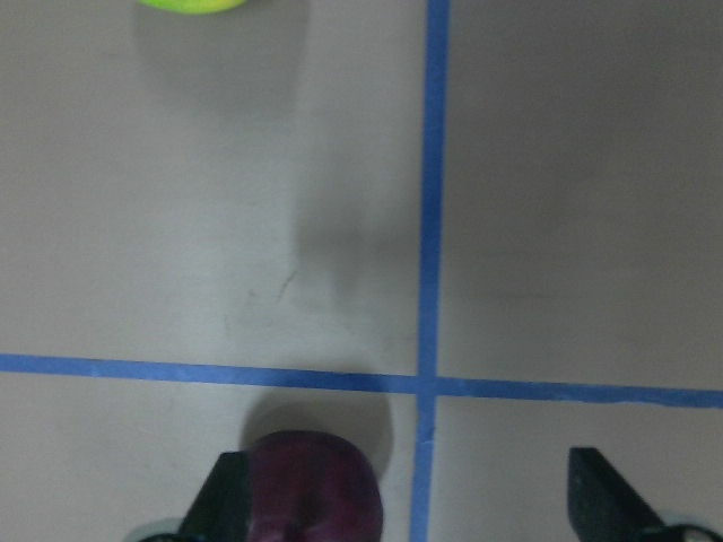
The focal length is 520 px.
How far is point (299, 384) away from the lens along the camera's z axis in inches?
10.56

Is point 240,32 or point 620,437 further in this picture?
point 620,437

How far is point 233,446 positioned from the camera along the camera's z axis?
0.910ft

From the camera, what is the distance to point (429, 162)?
241 millimetres

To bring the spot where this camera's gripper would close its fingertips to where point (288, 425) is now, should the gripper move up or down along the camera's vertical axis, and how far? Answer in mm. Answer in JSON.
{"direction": "down", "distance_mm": 22}

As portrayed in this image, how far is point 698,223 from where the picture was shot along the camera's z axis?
0.24 metres

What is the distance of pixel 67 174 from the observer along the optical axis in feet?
0.81

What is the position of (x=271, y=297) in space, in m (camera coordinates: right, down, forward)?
(-0.046, 0.012, 0.258)

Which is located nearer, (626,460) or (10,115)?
(10,115)

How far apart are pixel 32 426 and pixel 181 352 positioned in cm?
9.4

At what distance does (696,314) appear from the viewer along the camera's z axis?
25.4cm

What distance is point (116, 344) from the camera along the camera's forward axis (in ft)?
0.87

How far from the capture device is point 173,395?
0.27 metres

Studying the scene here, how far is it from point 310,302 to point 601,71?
0.17 m

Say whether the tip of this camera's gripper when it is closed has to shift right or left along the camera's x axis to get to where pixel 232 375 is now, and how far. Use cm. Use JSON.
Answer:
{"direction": "left", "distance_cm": 8.0}

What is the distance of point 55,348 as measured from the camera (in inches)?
10.49

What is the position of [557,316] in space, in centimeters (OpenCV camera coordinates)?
(9.4, 2.1, 25.6)

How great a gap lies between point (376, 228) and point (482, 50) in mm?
91

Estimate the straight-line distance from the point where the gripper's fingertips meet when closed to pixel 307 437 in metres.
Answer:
0.10

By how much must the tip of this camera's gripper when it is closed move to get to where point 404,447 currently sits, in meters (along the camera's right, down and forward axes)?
(0.009, 0.034, 0.115)

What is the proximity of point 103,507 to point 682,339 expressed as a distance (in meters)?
0.32

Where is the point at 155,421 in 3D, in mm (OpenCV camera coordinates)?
(-110, 78, 275)

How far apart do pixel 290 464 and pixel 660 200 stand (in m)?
0.21

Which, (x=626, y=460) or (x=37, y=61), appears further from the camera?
(x=626, y=460)
